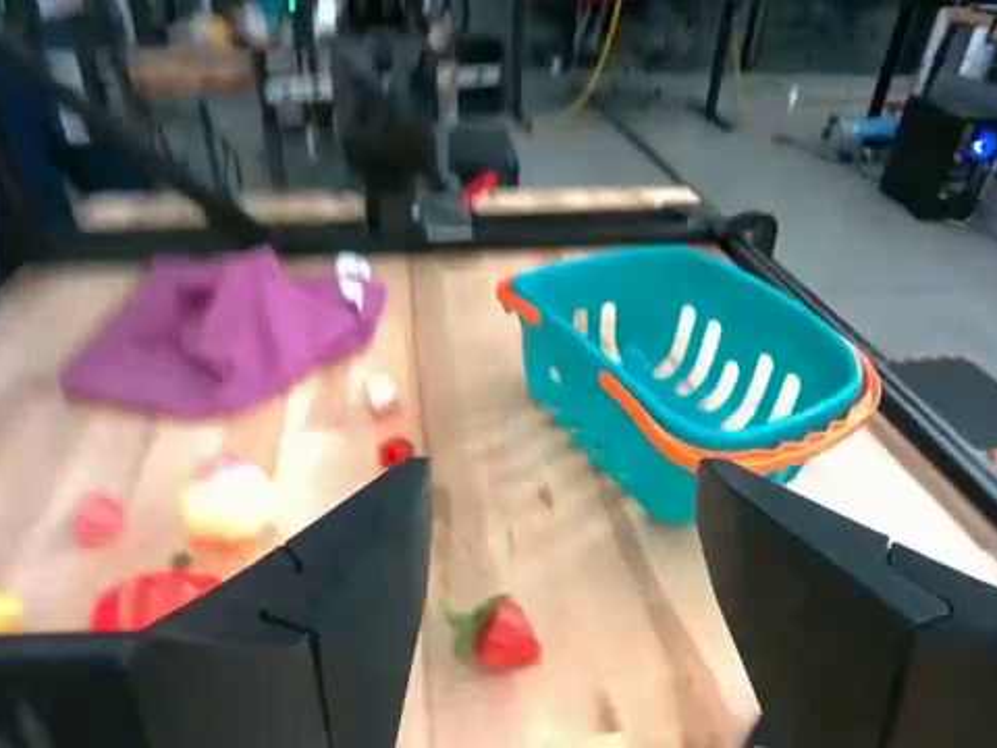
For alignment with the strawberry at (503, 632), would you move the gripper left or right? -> left
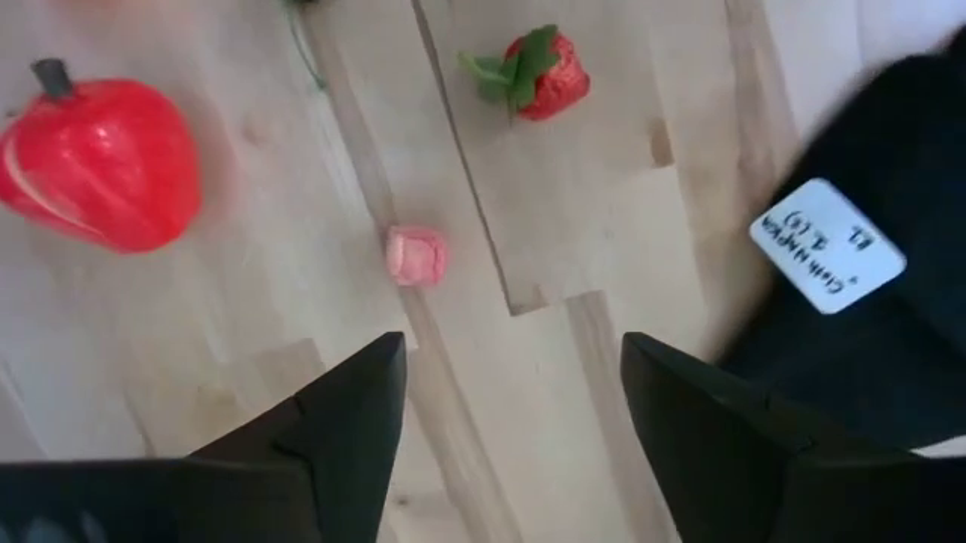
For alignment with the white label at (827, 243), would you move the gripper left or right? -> right
